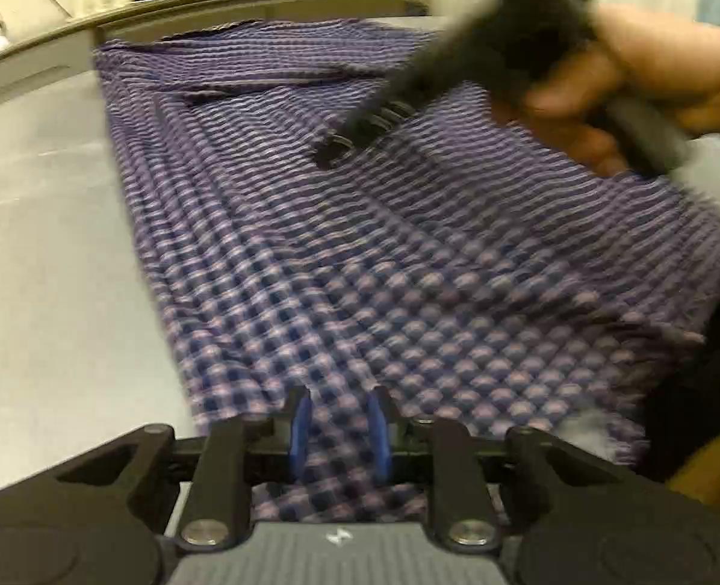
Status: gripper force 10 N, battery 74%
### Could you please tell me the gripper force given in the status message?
10 N

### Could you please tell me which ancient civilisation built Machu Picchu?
The Inca

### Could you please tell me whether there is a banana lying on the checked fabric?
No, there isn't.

### For this image, determine the depth of the point at (217, 17). Measure in m.
1.278

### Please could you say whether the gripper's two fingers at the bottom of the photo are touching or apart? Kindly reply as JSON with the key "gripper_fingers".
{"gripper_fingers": "apart"}

### camera to pixel (12, 533) distance pls
Measure in m.
0.049

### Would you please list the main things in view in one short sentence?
A checked shirt-like cloth on a pale surface, a hand holding a dark device, and a black gripper with blue-tipped fingers.

